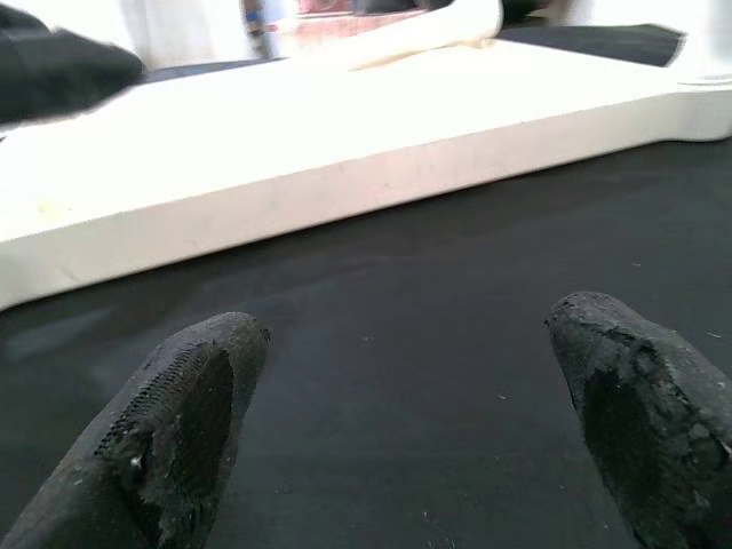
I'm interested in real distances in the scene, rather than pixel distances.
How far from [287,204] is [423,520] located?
171 mm

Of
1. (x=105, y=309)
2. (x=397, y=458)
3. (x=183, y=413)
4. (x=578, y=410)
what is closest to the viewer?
(x=183, y=413)

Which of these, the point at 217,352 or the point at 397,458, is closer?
the point at 217,352

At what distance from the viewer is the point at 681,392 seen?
0.06 metres

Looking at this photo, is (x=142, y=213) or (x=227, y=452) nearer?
(x=227, y=452)

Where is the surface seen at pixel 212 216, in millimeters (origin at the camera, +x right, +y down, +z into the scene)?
(-80, -27, 245)

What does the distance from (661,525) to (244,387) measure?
0.07 m

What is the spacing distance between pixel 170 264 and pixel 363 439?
151mm

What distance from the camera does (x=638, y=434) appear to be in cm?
6.8

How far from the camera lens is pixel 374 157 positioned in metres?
0.26

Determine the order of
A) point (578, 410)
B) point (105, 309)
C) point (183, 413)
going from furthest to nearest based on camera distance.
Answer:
1. point (105, 309)
2. point (578, 410)
3. point (183, 413)

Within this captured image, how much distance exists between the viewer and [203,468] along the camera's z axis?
71 millimetres

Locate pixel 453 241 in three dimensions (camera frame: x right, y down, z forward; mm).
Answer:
(48, -14, 253)

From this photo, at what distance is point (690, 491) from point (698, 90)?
1.105ft

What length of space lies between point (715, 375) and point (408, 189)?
0.725 ft

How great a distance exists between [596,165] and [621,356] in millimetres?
273

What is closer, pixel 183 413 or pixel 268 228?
pixel 183 413

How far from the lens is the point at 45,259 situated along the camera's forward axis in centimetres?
22.8

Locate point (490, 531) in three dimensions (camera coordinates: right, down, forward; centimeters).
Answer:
(3.7, 7.8, 13.6)

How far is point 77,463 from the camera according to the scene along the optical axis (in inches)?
2.30

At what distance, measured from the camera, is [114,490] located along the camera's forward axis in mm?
57

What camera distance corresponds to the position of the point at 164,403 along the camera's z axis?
0.210 ft

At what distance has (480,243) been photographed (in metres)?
0.25
